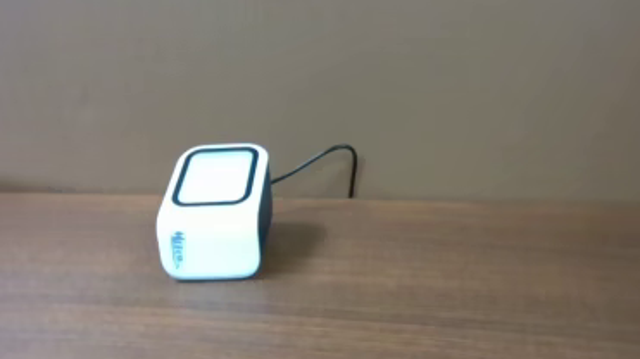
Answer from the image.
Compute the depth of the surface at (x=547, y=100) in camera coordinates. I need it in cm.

Approx. 55.4 centimeters.

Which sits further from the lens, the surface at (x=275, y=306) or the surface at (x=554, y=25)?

The surface at (x=554, y=25).

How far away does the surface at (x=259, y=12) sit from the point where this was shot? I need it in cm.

Approx. 59.5 centimeters.

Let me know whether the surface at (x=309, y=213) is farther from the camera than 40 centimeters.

Yes.

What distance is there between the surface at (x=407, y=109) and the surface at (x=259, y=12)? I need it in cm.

Approx. 18.2 centimeters.

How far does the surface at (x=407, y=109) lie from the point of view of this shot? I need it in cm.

Approx. 59.4 centimeters.

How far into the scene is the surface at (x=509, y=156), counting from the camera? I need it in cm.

Approx. 58.5 centimeters.

